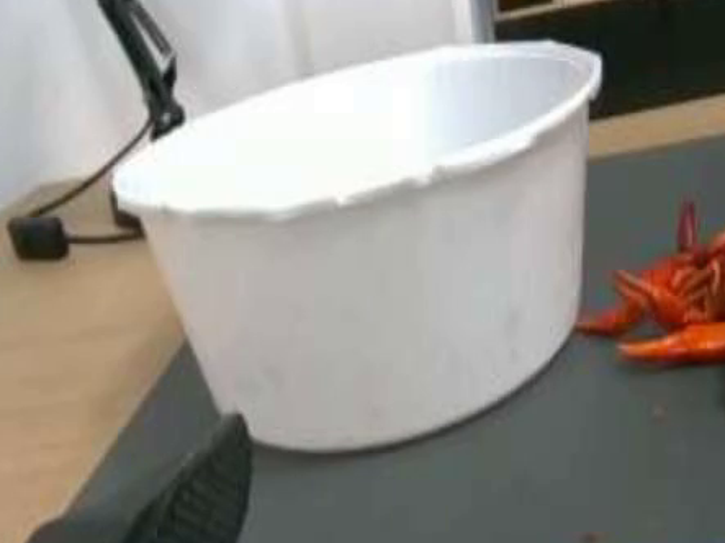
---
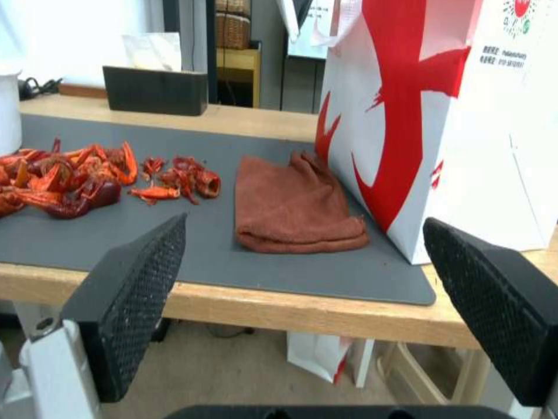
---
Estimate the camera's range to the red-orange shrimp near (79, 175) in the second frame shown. 350 mm
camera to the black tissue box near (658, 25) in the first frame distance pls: 697 mm
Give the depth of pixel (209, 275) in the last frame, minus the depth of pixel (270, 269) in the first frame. -58 mm
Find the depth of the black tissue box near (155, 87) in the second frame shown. 719 mm
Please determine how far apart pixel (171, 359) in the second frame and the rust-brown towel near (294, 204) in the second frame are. 1062 mm
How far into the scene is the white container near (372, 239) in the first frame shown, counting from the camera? 316 mm
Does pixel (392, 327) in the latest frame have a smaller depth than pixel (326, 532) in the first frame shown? yes
